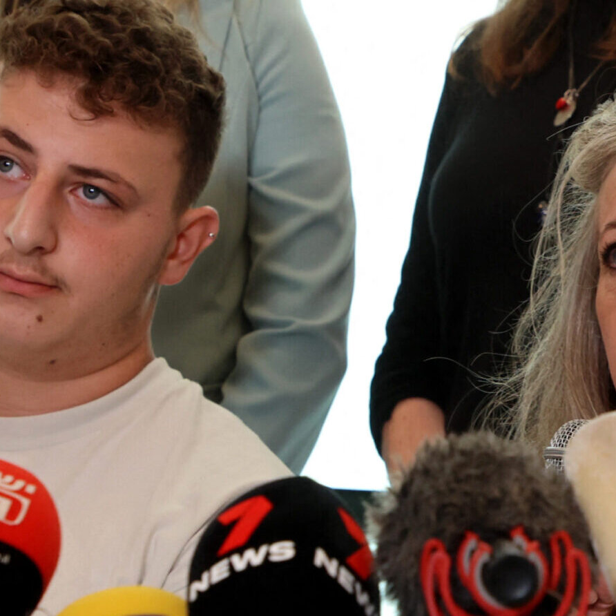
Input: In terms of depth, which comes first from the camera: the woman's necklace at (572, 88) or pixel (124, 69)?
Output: pixel (124, 69)
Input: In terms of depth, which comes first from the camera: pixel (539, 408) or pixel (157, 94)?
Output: pixel (157, 94)
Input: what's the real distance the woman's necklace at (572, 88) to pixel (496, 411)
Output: 1.0 ft
